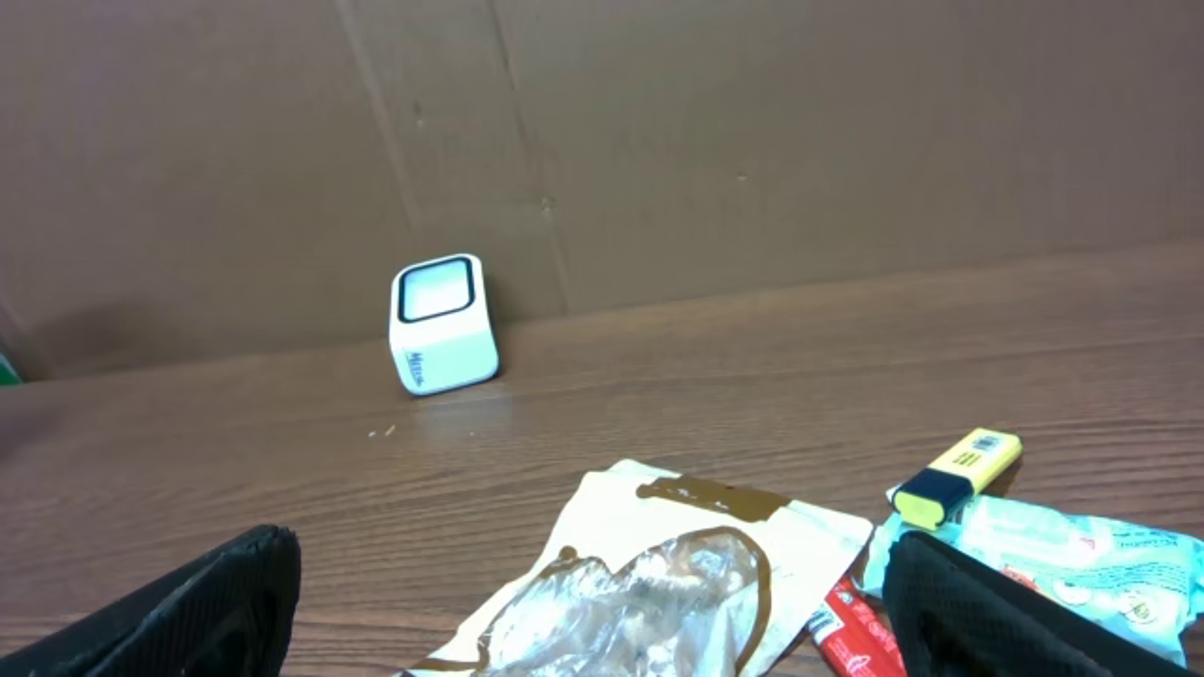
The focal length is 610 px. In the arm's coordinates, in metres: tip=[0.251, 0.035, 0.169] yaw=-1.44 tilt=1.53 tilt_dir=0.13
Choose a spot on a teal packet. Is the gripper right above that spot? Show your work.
Teal packet: pixel (1118, 570)
Spot straight below the gripper: below the picture
Offset right in the picture ≈ 0.178 m
Offset up in the picture ≈ 0.102 m
Picture right, in the arm's axes = (cos(yaw), sin(yaw)) = (cos(-1.44), sin(-1.44)) = (0.130, -0.991)
Picture up, in the arm's axes = (-sin(yaw), cos(yaw)) = (0.991, 0.130)
Move = offset right · picture right + offset up · picture up = 0.178 · (0.130, -0.991) + 0.102 · (0.991, 0.130) = (0.124, -0.163) m
Target = tip + move = (0.251, 0.035) + (0.124, -0.163) = (0.375, -0.128) m
Length of the move = √(0.124² + (-0.163)²) = 0.205 m
Lined up (within 0.02 m)? 0.205 ≥ 0.02, so no
